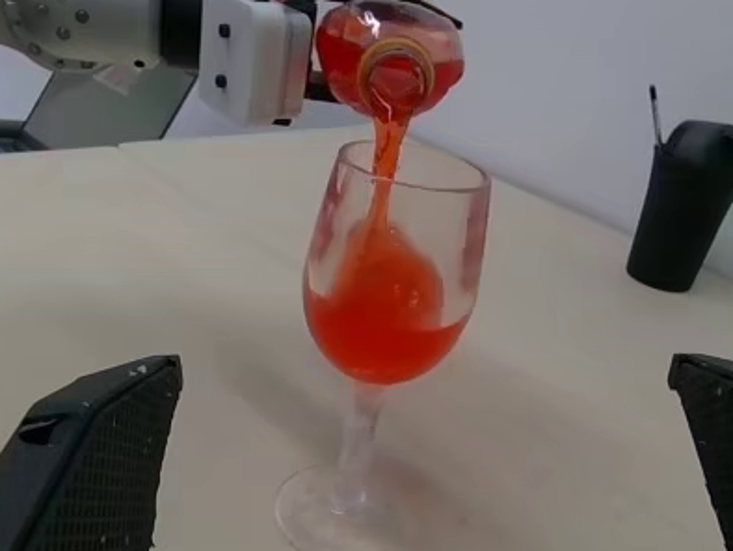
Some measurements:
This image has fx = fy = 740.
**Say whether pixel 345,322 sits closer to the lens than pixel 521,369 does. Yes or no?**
Yes.

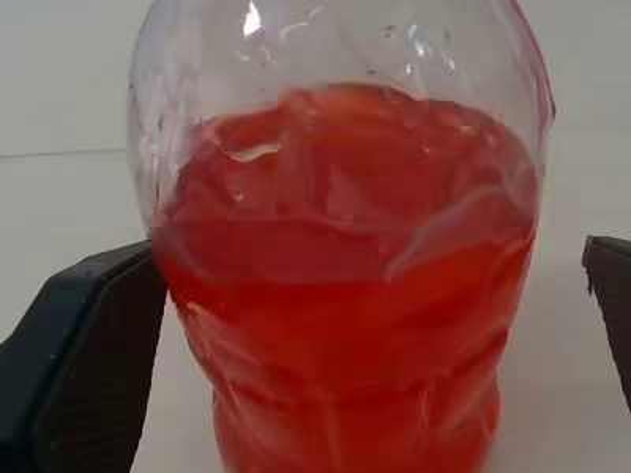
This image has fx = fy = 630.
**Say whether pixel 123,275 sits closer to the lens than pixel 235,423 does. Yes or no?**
Yes.

